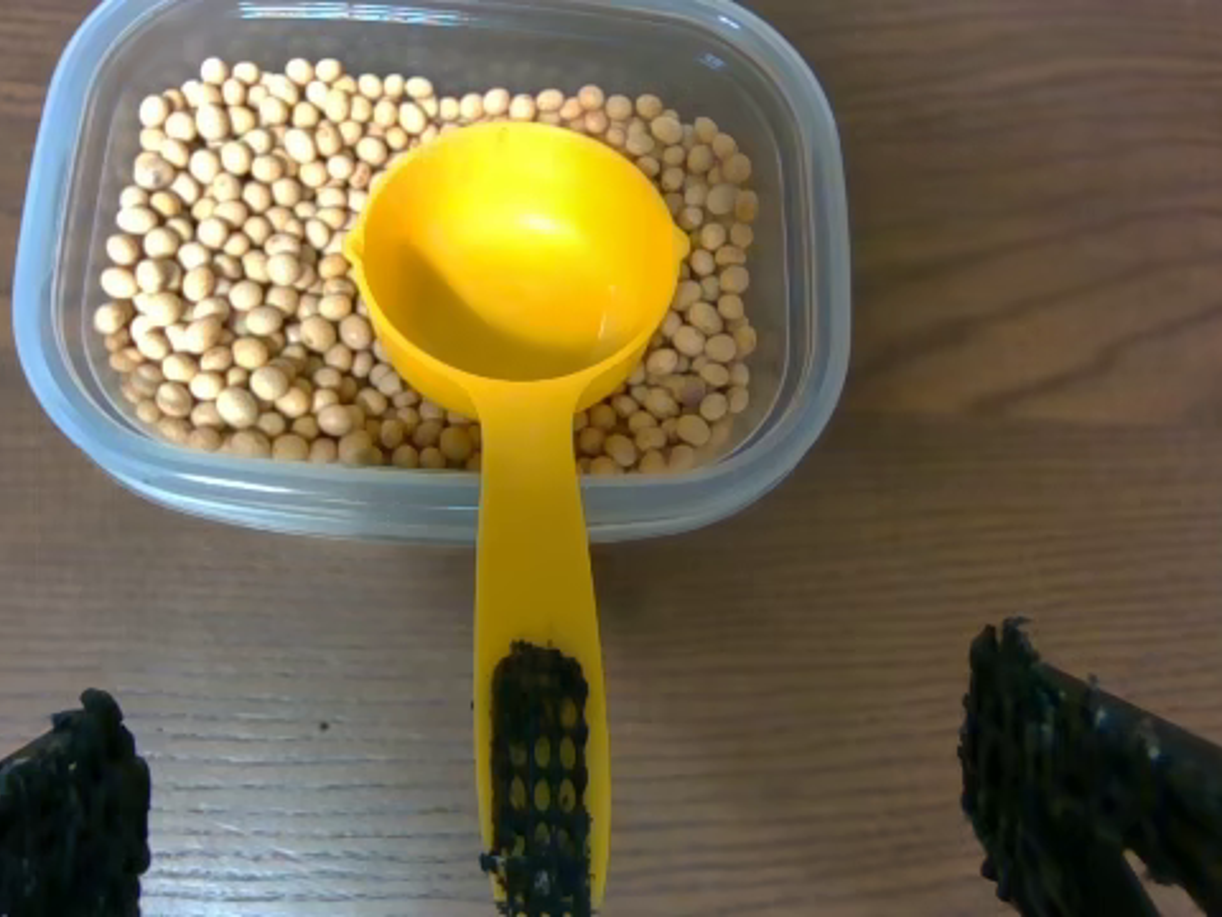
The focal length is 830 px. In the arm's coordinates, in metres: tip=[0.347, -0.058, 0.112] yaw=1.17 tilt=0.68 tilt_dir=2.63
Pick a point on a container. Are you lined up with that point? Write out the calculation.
Container: pixel (691, 52)
Going straight down, the gripper lands at: (497, 730)
Offset right in the picture ≈ 0.043 m
Offset up in the picture ≈ 0.143 m
Picture right, in the arm's axes = (cos(yaw), sin(yaw)) = (cos(1.17), sin(1.17)) = (0.390, 0.921)
Picture up, in the arm's axes = (-sin(yaw), cos(yaw)) = (-0.921, 0.390)
Move = offset right × picture right + offset up × picture up = 0.043 × (0.390, 0.921) + 0.143 × (-0.921, 0.390) = (-0.115, 0.095) m
Target = tip + move = (0.347, -0.058) + (-0.115, 0.095) = (0.232, 0.037) m
Distance to move = √((-0.115)² + 0.095²) = 0.149 m
Lined up (within 0.02 m)? 0.149 ≥ 0.02, so no
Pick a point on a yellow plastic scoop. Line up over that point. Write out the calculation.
Yellow plastic scoop: pixel (515, 240)
Going straight down, the gripper lands at: (497, 730)
Offset right in the picture ≈ 0.005 m
Offset up in the picture ≈ 0.104 m
Picture right, in the arm's axes = (cos(yaw), sin(yaw)) = (cos(1.17), sin(1.17)) = (0.390, 0.921)
Picture up, in the arm's axes = (-sin(yaw), cos(yaw)) = (-0.921, 0.390)
Move = offset right × picture right + offset up × picture up = 0.005 × (0.390, 0.921) + 0.104 × (-0.921, 0.390) = (-0.094, 0.045) m
Target = tip + move = (0.347, -0.058) + (-0.094, 0.045) = (0.253, -0.013) m
Distance to move = √((-0.094)² + 0.045²) = 0.104 m
Lined up already (within 0.02 m)? 0.104 ≥ 0.02, so no
